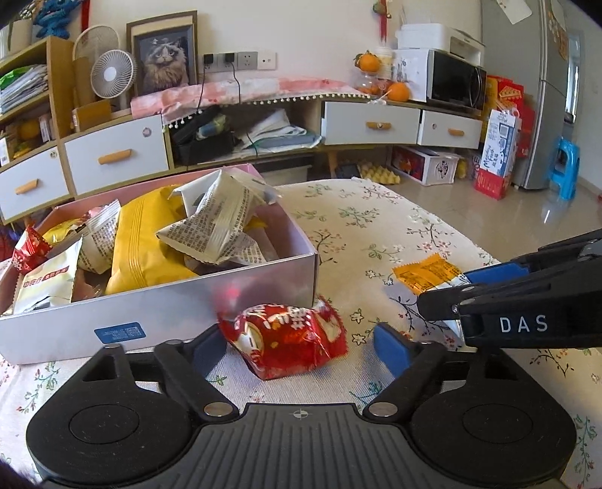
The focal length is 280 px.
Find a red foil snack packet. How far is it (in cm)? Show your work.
Pixel: (278, 340)
Endpoints: (236, 348), (343, 325)
Size in the image = sqrt((343 - 236)**2 + (348 - 325)**2) = 109 px
Actual size ~ 5.6 cm
Depth = focal length * actual size / size in the image = 280 * 5.6 / 109 = 14.4 cm
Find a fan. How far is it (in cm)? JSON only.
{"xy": [113, 70], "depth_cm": 64.1}
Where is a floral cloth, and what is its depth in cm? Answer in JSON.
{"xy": [364, 230], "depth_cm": 27.3}
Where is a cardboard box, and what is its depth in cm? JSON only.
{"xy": [143, 318], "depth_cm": 13.9}
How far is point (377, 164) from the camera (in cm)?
137.9
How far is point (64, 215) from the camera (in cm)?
23.8
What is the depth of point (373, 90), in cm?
108.5
